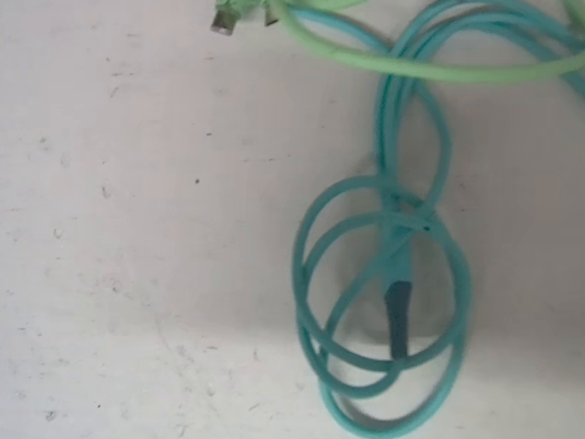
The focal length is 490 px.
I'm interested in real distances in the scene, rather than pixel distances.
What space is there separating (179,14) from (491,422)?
0.575 feet

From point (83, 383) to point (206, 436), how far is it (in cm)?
5.1

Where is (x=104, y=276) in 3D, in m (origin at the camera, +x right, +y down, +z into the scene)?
(-0.069, 0.020, 0.187)

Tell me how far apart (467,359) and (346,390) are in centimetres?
4.2

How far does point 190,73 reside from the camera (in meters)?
0.186

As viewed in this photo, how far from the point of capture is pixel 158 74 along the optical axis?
0.189m

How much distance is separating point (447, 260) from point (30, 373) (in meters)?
0.158

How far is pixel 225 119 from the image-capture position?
0.181m

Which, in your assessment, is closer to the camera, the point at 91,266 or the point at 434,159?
the point at 434,159

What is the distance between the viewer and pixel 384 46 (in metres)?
0.168

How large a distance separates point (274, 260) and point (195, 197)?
3.7cm

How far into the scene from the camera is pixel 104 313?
0.610 ft

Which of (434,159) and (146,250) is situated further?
(146,250)

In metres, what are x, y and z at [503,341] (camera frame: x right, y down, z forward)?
(0.068, 0.037, 0.154)

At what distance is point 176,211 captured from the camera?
0.183 m

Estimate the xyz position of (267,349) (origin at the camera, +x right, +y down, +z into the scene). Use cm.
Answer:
(-0.8, 4.2, 17.1)

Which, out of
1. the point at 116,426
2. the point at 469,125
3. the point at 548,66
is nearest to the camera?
the point at 548,66

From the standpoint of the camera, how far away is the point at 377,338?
0.533 feet

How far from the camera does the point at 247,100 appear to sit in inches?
7.08

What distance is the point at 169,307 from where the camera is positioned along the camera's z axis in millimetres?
180

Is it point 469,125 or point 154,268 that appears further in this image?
point 154,268

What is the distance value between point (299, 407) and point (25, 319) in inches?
4.33

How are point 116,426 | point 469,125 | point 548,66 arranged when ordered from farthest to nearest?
1. point 116,426
2. point 469,125
3. point 548,66
